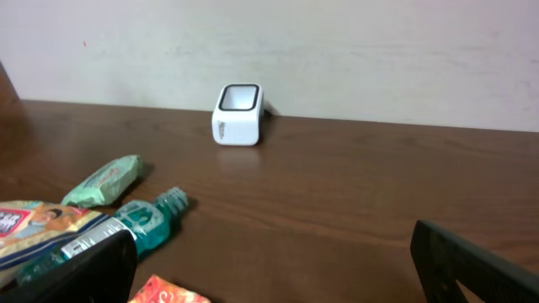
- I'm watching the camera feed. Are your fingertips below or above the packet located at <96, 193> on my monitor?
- The fingertips appear below the packet located at <96, 193> in the frame.
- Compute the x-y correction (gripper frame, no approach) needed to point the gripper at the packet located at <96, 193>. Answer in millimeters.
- The sideways and vertical offset from the gripper's axis to the packet located at <96, 193> is 229 mm to the left and 131 mm down.
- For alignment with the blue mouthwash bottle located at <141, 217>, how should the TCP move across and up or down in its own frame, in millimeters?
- It's 144 mm to the left and 127 mm down.
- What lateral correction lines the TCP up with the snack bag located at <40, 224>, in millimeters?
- About 261 mm to the left, I think.
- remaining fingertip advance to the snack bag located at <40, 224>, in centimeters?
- 17.2 cm forward.
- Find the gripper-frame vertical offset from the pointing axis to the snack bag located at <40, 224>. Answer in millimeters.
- The TCP, moving up or down in the gripper's frame to center on the snack bag located at <40, 224>, needs to go 134 mm down.
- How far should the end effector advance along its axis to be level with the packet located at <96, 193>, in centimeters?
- 23.2 cm from the fingertips.
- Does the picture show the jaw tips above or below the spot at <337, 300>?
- In the picture, the jaw tips are above the spot at <337, 300>.
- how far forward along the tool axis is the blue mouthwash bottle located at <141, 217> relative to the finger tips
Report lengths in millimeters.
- I'd say 177 mm.
